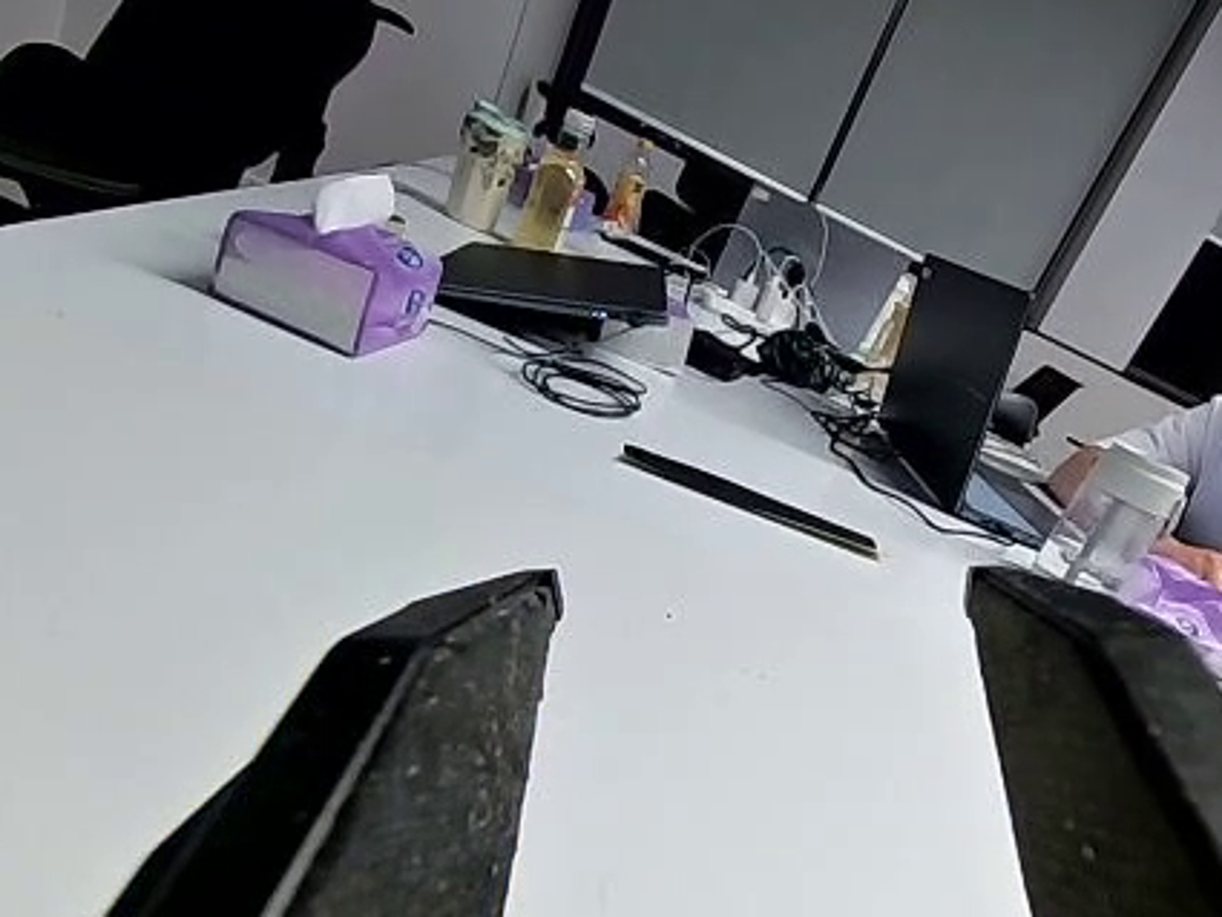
Camera distance of the tissue box at pixel x=355, y=291? No need to be exact. Answer: Approximately 21 inches
Quick one: is the tissue box at pixel x=355, y=291 under 1 inch wide? Answer: No
distance from the tissue box at pixel x=355, y=291 to the laptop at pixel x=961, y=334? No need to be exact. Answer: Approximately 25 inches
